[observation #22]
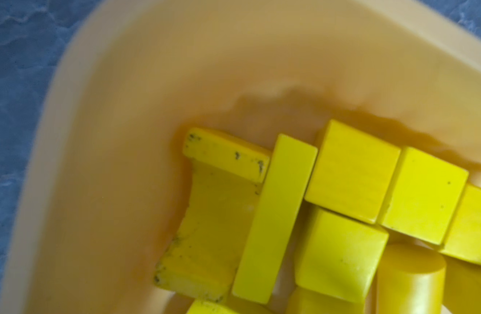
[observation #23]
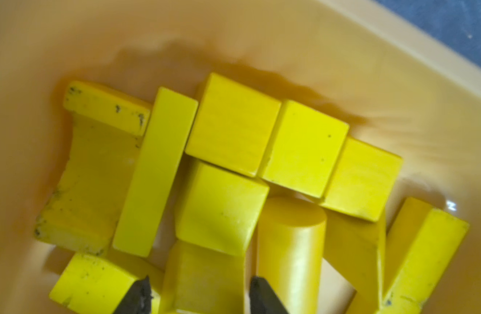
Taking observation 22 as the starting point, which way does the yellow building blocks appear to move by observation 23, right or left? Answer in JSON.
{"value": "left"}
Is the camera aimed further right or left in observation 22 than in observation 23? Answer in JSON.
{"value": "left"}
